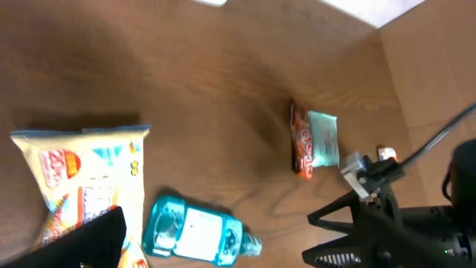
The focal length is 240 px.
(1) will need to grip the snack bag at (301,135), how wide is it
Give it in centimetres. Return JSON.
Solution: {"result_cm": 4.2}
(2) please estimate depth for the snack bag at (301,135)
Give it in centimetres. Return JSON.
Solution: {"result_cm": 51.1}
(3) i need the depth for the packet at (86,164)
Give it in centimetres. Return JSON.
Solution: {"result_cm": 25.7}
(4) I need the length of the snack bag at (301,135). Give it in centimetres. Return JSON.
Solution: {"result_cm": 16.0}
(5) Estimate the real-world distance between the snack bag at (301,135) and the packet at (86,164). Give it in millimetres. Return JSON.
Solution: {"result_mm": 390}
